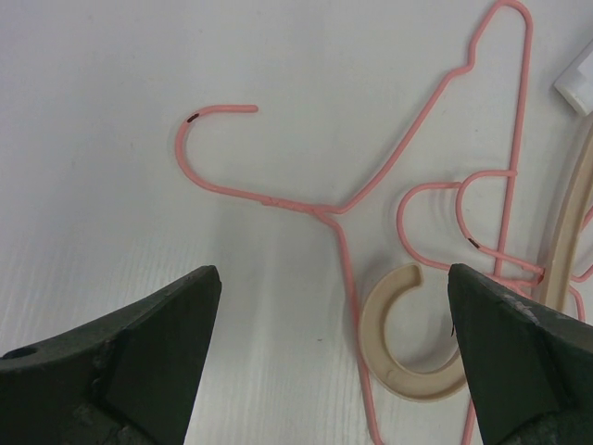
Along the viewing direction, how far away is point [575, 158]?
About 27cm

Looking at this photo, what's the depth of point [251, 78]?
About 25cm

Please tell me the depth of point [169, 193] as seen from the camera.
About 23cm

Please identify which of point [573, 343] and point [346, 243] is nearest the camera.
Point [573, 343]

